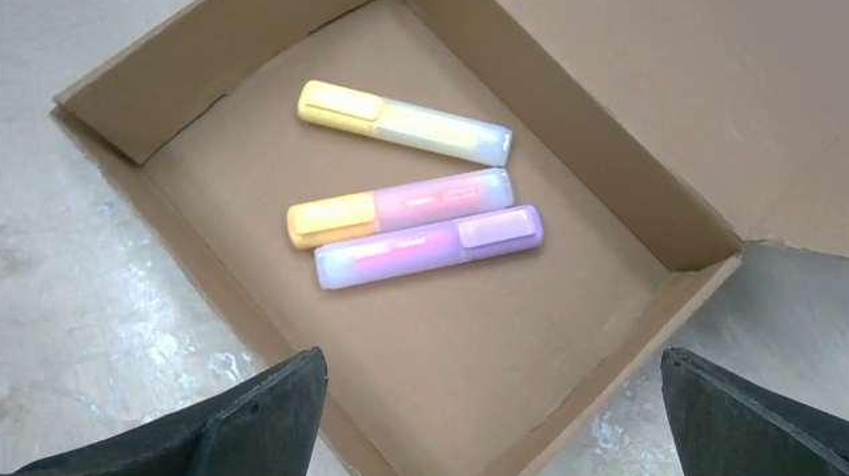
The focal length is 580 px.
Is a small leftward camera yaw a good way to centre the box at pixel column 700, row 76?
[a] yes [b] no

[b] no

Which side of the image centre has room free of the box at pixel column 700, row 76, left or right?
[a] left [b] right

[a] left

